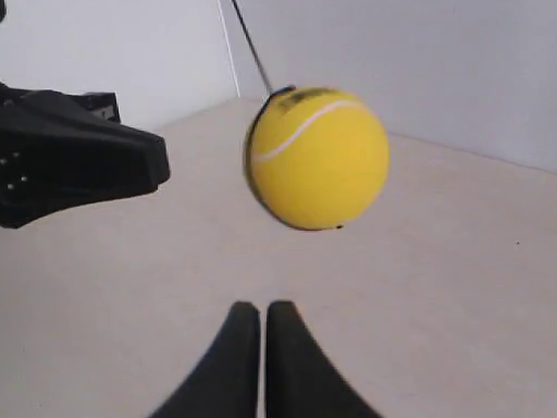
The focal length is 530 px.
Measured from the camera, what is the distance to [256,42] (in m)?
0.92

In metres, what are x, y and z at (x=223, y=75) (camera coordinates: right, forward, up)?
(-0.102, 0.990, 0.248)

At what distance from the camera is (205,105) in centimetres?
98.5

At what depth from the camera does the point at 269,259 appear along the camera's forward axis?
1.784 ft

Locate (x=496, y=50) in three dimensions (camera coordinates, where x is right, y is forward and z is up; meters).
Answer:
(0.239, 0.592, 0.174)

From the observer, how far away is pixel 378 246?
1.761 ft

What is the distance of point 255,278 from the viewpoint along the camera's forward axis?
0.52m

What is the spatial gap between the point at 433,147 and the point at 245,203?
269 mm

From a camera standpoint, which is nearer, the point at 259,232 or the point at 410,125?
the point at 259,232

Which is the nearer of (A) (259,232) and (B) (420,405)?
(B) (420,405)

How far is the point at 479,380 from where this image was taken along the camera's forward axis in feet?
1.23

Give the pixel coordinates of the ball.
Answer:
(319, 157)

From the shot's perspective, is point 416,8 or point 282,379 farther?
point 416,8

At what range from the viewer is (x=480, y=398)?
1.184ft

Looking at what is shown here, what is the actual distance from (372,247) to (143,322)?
0.756ft

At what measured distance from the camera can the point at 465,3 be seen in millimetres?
596

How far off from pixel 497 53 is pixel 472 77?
44 mm
